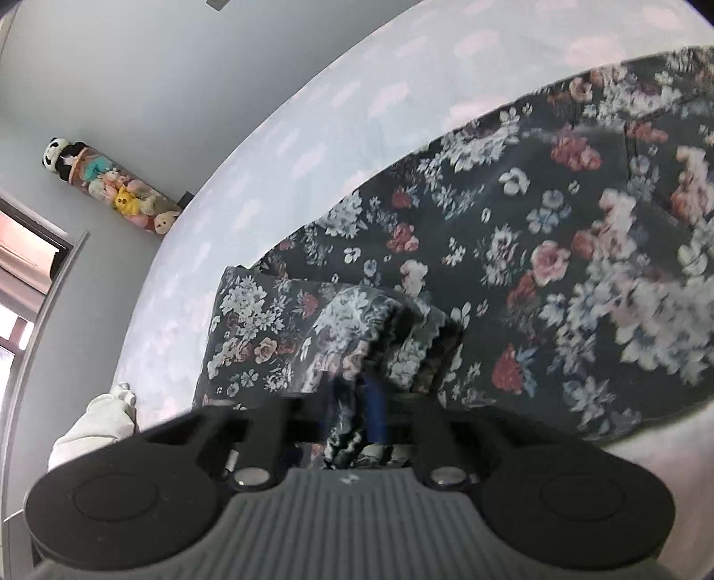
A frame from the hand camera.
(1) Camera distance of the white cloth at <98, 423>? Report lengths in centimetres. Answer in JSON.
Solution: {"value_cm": 50.9}
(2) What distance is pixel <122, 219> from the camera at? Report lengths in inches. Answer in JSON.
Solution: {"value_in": 65.6}
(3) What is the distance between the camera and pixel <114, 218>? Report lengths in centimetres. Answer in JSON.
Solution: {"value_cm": 163.3}
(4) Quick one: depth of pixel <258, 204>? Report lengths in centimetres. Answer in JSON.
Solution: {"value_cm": 51.6}
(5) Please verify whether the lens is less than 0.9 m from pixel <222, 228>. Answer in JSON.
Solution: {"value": true}
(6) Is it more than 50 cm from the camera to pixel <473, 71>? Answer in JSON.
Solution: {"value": false}
